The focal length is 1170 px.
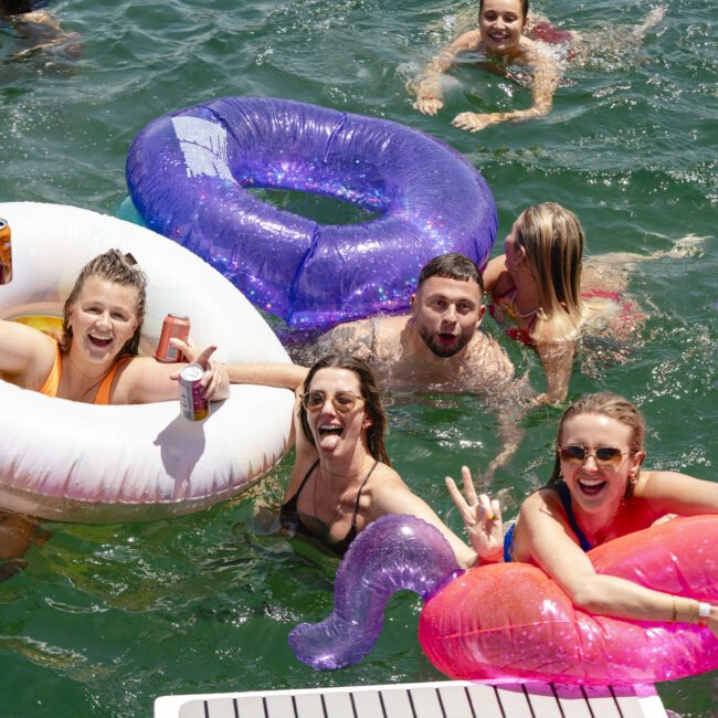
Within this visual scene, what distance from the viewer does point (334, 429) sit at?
471 cm

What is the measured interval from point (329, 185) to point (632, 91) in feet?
10.2

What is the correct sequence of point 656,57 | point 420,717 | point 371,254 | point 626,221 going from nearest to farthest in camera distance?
point 420,717 → point 371,254 → point 626,221 → point 656,57

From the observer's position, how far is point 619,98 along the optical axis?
9.09m

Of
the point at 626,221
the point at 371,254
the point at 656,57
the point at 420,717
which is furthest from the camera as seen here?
the point at 656,57

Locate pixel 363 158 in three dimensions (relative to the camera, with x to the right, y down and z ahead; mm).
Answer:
(31, -1238, 7250)

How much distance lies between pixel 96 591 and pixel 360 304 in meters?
2.19

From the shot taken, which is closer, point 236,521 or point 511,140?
point 236,521

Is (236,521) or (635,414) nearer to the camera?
(635,414)

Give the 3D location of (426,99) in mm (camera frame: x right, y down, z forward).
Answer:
(515, -1964, 8906)

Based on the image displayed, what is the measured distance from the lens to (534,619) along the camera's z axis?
3961 mm

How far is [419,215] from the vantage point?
668 cm

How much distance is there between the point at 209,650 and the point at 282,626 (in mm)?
321

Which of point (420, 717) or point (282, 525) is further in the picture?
point (282, 525)

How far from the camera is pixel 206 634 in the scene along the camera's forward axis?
489 cm

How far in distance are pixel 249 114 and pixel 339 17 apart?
3141 mm

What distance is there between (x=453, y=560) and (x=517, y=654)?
18.9 inches

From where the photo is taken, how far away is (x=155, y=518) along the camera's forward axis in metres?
5.21

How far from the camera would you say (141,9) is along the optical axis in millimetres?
10172

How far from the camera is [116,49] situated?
961 cm

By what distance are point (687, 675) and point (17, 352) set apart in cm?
306

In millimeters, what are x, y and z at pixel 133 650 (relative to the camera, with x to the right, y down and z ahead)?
(-926, 1194, 4816)

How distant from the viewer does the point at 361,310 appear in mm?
6434
